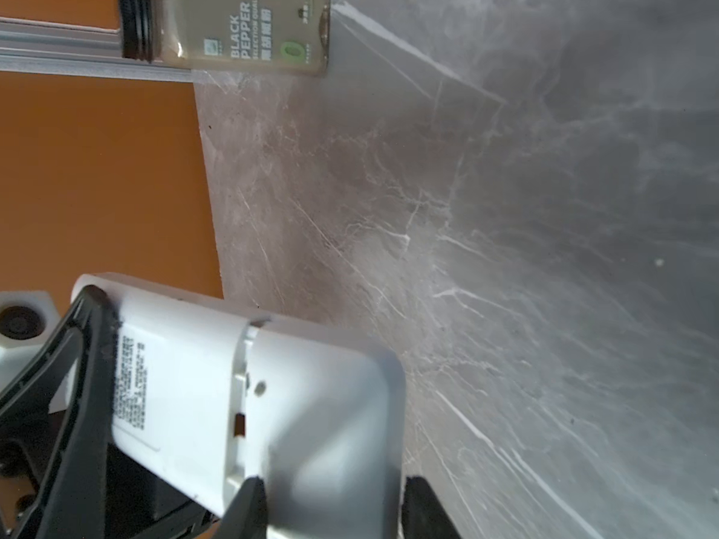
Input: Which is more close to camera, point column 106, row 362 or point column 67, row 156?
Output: Point column 106, row 362.
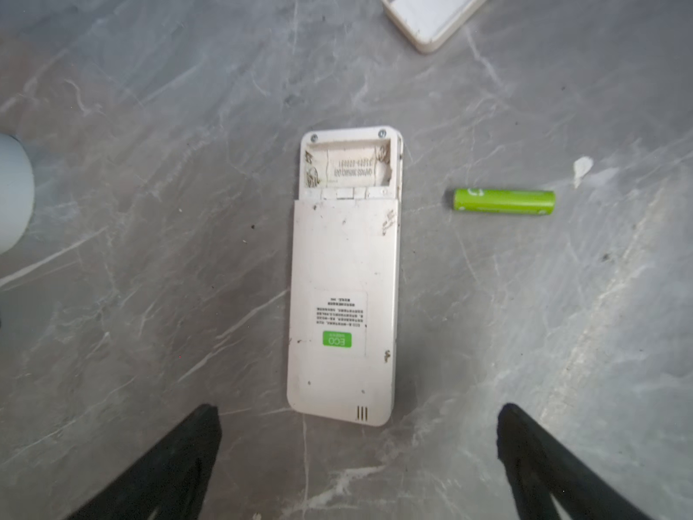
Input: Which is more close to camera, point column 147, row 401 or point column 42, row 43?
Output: Point column 147, row 401.
